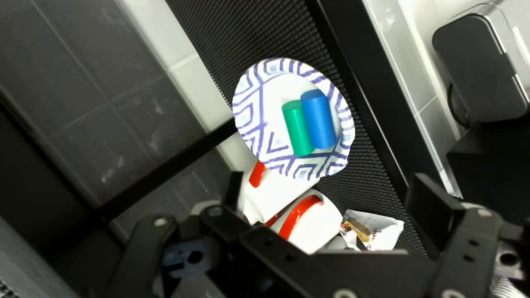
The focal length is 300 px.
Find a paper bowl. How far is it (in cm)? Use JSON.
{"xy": [269, 97], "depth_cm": 35.3}
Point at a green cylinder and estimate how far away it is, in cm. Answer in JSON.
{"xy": [297, 128], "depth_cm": 33.2}
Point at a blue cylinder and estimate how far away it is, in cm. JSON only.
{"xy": [318, 120], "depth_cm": 31.4}
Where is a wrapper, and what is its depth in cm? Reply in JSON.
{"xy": [376, 229], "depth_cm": 38.5}
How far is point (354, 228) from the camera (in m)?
0.405
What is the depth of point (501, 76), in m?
0.597
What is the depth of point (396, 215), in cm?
36.1
